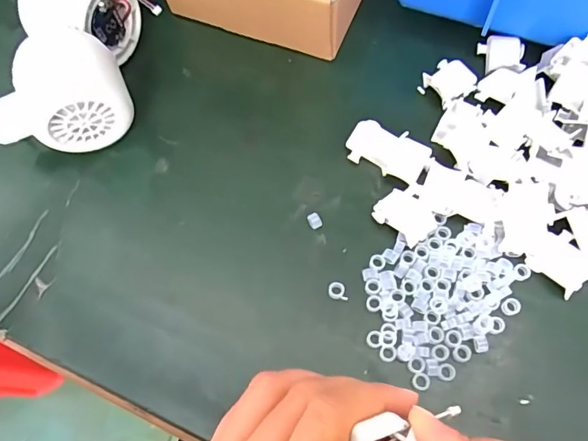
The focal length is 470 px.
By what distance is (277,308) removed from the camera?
0.27 m

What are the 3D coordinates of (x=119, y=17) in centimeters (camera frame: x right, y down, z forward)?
(-11.6, -13.6, 32.3)

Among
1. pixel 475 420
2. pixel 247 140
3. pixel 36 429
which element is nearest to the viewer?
pixel 475 420

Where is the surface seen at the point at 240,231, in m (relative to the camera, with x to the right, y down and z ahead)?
(-0.032, 0.006, 0.287)

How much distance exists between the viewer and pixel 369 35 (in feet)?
1.10

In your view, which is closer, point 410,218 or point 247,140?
point 410,218

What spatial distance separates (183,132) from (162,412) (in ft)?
0.56

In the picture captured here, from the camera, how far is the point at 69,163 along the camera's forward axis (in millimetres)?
318

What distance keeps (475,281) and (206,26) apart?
25.6 centimetres

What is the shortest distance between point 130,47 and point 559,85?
28.8 centimetres

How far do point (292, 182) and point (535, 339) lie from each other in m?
0.16

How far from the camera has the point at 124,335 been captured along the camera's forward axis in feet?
0.87

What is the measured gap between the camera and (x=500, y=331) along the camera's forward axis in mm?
251

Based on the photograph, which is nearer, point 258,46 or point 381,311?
point 381,311

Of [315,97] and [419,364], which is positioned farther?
[315,97]

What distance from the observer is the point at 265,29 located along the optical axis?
0.33 metres

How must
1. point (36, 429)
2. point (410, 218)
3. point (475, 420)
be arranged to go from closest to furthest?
point (475, 420), point (410, 218), point (36, 429)

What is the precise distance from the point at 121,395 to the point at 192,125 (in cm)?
17.0

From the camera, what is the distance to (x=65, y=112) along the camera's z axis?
0.909ft

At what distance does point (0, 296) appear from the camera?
0.28 metres

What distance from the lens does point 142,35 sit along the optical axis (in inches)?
13.79

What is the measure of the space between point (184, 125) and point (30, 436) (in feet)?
3.17

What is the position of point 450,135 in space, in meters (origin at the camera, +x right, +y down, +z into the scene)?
(0.097, -0.052, 0.290)
